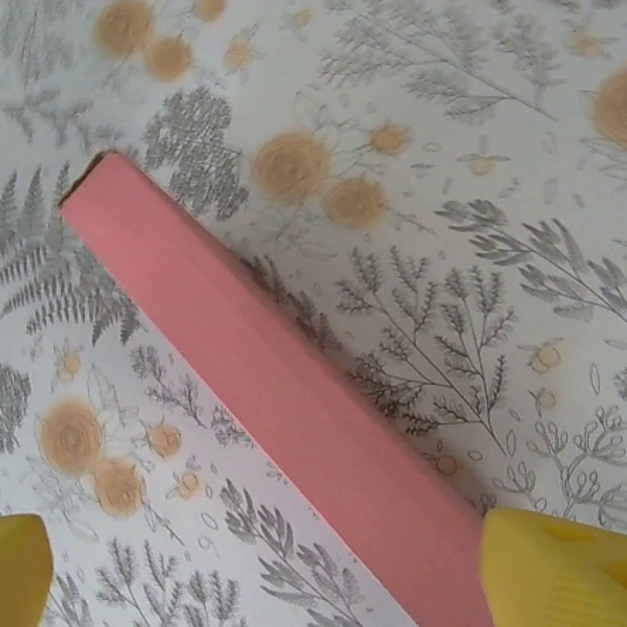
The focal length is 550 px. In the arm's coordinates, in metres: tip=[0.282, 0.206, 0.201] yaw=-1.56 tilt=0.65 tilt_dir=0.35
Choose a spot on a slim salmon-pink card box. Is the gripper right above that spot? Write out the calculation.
Slim salmon-pink card box: at (404, 522)
Going straight down, the gripper lands at: (317, 494)
Error right in the image ≈ 0.022 m
Error up in the image ≈ -0.006 m
Image right, in the arm's axes = (cos(yaw), sin(yaw)) = (cos(-1.56), sin(-1.56)) = (0.011, -1.000)
Image up, in the arm's axes = (-sin(yaw), cos(yaw)) = (1.000, 0.011)
Move = error right × image right + error up × image up = 0.022 × (0.011, -1.000) + (-0.006) × (1.000, 0.011) = (-0.006, -0.022) m
Goal = tip + move = (0.282, 0.206) + (-0.006, -0.022) = (0.276, 0.184) m
Length of the move = √((-0.006)² + (-0.022)²) = 0.023 m
Lined up (within 0.02 m)? 0.023 ≥ 0.02, so no
